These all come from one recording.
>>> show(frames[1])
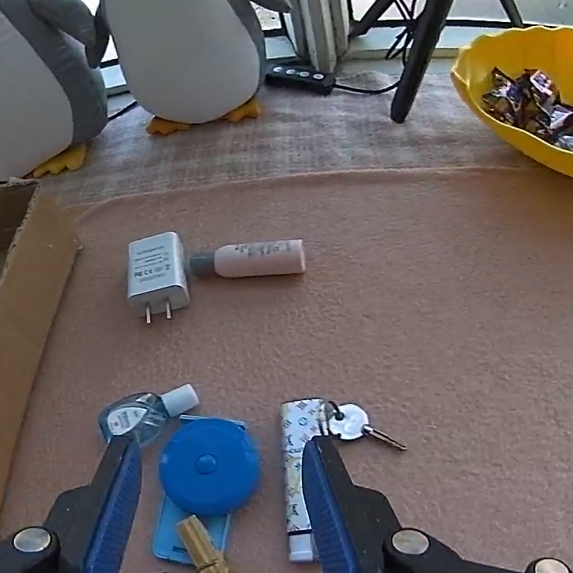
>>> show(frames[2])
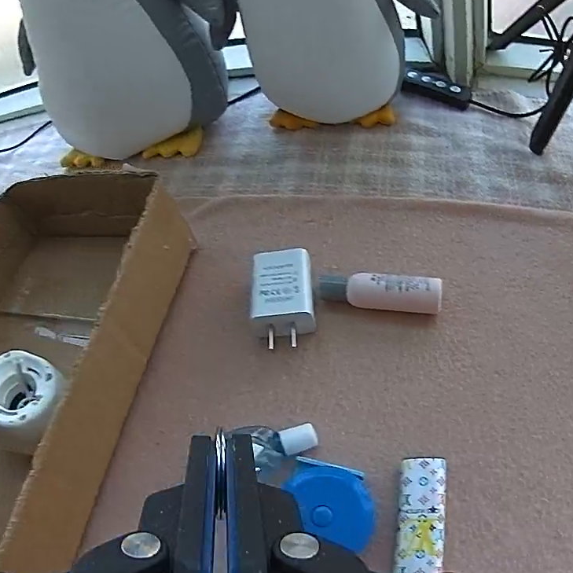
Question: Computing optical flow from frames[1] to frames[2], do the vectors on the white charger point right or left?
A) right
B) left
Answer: A

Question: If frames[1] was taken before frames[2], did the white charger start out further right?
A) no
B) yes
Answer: A

